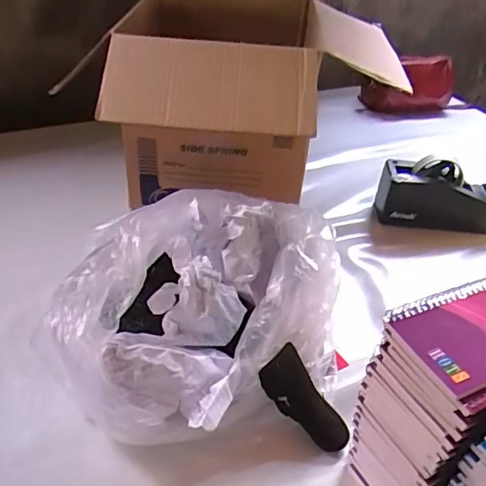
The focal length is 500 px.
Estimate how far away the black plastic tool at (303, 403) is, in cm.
54.7
